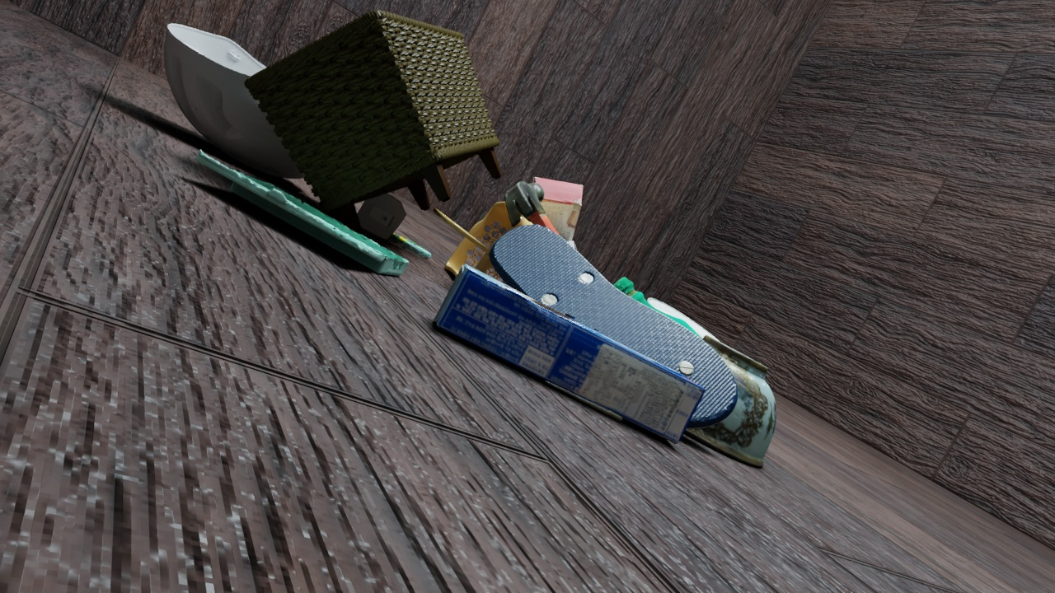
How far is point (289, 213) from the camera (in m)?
0.722
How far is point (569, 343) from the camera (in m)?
0.605
